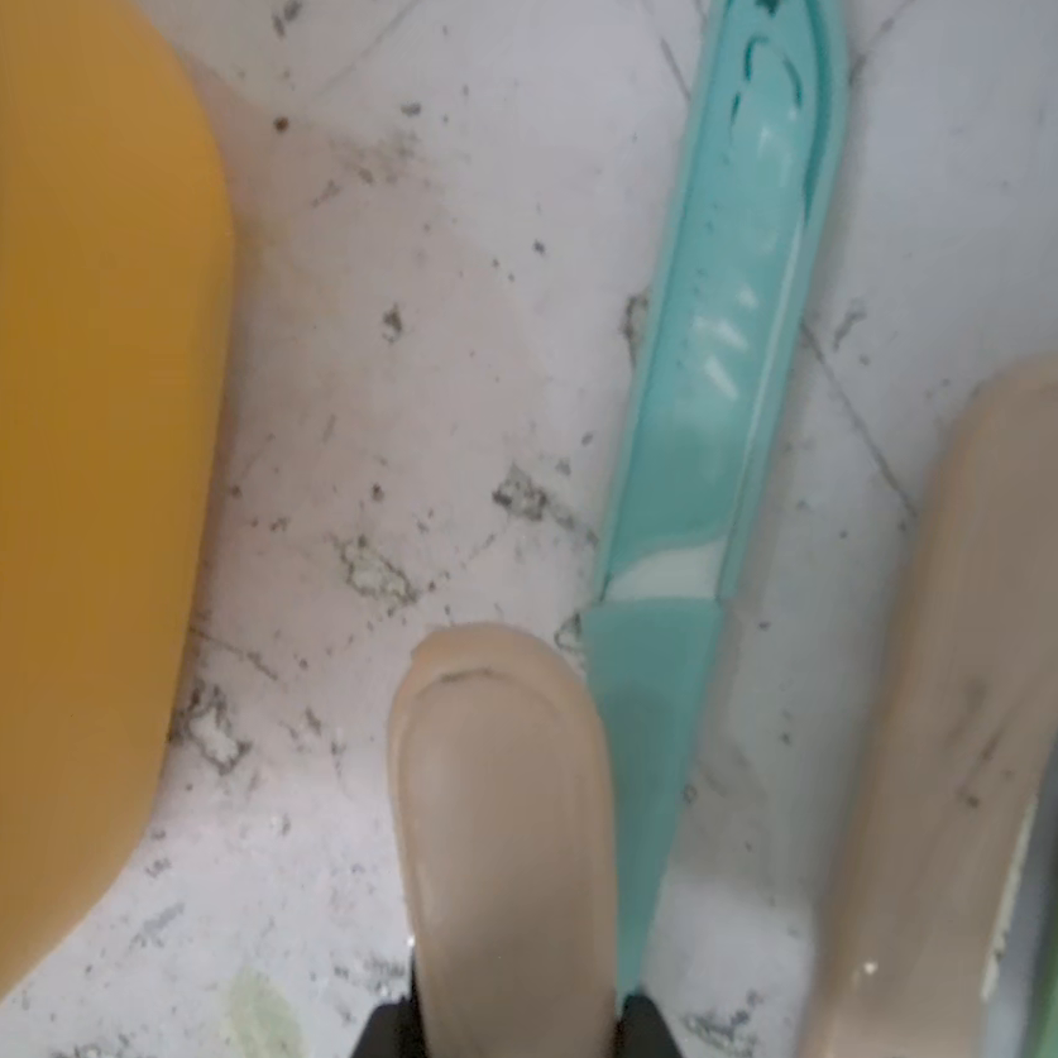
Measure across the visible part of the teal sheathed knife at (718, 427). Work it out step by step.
Real span ≈ 1.8 cm
Endpoints: (631, 409), (772, 439)
Span in pixels = √((772 - 631)² + (439 - 409)²) = 144 px
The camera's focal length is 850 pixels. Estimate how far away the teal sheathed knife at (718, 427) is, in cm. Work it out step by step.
Distance = focal length · real span / span in pixels = 850 · 1.8 / 144 = 10.6 cm
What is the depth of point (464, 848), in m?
0.088
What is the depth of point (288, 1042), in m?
0.142
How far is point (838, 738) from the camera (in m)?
0.118
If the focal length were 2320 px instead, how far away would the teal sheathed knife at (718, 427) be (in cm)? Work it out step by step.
Distance = focal length · real span / span in pixels = 2320 · 1.8 / 144 = 29.0 cm
